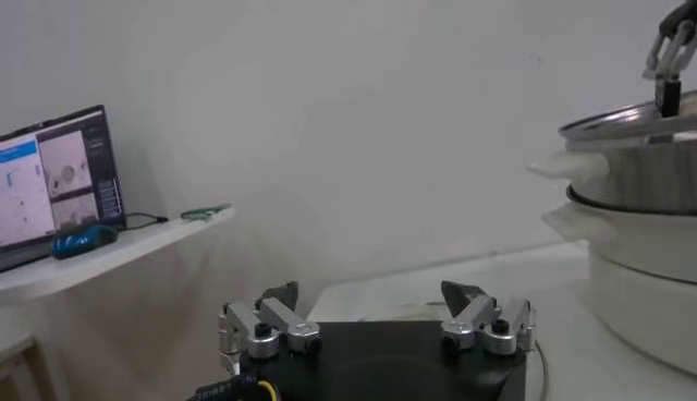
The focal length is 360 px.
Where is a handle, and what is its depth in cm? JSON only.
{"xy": [577, 225], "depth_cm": 34.1}
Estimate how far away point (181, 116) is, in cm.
75.2
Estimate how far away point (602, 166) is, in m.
0.304
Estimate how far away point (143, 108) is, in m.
0.768
